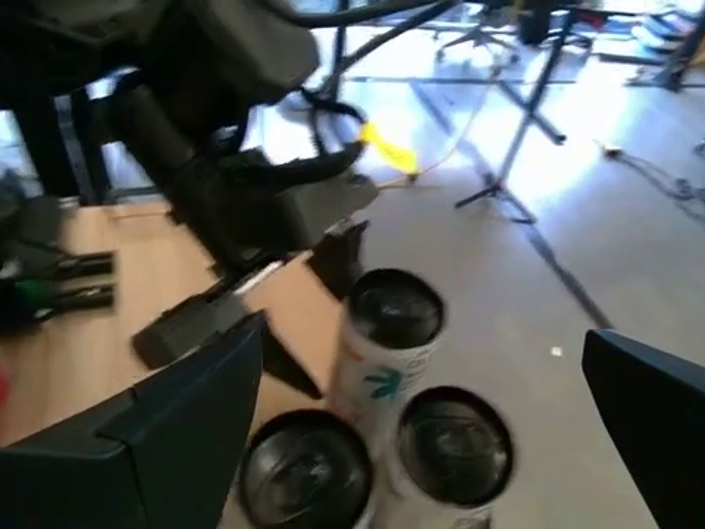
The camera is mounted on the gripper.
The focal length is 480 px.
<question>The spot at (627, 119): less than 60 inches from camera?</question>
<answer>no</answer>
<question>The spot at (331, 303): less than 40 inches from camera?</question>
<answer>yes</answer>
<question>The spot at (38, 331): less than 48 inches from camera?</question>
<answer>yes</answer>
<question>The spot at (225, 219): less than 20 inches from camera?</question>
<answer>yes</answer>
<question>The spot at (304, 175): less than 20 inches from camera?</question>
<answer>yes</answer>
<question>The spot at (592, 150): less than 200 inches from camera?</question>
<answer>yes</answer>
